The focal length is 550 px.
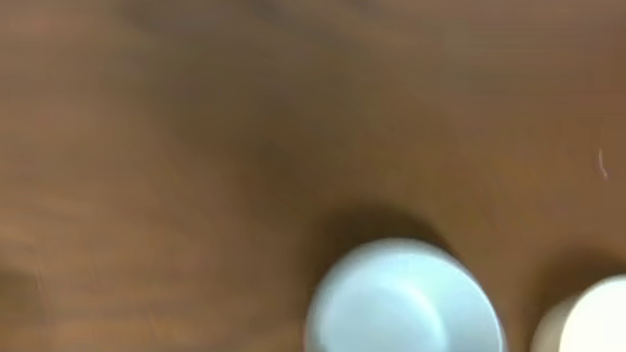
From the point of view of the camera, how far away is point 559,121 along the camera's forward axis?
0.45 meters

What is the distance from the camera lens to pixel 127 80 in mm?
359

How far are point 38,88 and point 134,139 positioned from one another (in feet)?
0.23

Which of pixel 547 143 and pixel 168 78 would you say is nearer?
pixel 168 78

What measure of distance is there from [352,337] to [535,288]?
14.1cm

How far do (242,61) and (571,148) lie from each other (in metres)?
0.26

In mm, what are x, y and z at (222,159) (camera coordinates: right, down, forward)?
(-61, -11, 362)

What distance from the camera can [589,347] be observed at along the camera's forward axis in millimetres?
392

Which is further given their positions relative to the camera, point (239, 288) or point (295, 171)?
point (295, 171)

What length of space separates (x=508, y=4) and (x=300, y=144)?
21.8 centimetres

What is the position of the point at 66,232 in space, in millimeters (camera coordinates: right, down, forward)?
(-151, 34, 320)

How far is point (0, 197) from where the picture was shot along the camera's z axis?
314 millimetres

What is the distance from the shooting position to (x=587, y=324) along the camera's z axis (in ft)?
1.26

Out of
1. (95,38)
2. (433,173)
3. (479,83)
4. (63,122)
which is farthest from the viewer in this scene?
(479,83)

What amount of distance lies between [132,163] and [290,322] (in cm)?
14.3

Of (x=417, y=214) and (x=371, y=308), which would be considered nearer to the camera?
(x=371, y=308)

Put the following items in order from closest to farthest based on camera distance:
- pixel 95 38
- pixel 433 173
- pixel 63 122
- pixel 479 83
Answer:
pixel 63 122
pixel 95 38
pixel 433 173
pixel 479 83

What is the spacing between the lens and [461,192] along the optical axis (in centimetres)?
40.6

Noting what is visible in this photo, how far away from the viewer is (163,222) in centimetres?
33.9

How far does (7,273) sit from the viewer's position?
0.30m

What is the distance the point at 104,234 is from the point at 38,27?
0.15 m

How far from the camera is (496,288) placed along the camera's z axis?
1.284ft

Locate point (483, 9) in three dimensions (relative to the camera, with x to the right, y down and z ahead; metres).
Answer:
(0.132, -0.130, 0.460)
